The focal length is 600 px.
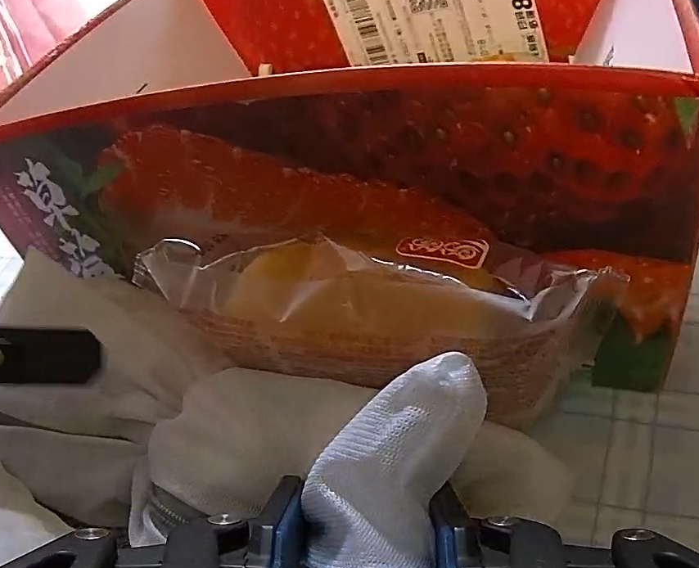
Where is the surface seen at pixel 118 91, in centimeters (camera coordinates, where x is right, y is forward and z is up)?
(-13.5, 33.0, 11.6)

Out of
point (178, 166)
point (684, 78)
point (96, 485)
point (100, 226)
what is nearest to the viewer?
point (684, 78)

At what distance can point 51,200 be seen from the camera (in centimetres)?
24.0

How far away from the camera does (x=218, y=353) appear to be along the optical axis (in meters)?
0.166

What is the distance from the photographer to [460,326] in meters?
0.131

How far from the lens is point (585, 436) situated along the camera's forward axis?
0.203m

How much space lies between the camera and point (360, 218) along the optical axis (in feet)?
0.627

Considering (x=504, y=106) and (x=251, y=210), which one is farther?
(x=251, y=210)

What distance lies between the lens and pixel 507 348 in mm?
132

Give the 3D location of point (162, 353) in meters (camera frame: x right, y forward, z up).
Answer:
(-0.055, 0.173, -0.020)

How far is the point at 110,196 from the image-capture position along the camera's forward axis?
22.4 cm

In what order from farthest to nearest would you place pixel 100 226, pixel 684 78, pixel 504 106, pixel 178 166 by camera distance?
pixel 100 226
pixel 178 166
pixel 504 106
pixel 684 78

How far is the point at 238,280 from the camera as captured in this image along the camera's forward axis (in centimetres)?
16.6

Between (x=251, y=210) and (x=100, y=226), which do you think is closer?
(x=251, y=210)

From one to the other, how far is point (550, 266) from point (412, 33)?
0.812ft

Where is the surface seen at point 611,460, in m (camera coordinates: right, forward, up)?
(0.092, 0.194, -0.060)

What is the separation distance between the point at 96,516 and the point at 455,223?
0.144m

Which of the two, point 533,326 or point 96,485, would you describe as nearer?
point 533,326

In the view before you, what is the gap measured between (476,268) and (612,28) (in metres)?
0.162

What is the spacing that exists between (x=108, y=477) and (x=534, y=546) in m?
0.139

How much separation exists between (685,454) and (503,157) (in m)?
0.124

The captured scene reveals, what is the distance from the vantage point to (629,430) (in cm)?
19.9

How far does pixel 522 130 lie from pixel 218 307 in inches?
3.69
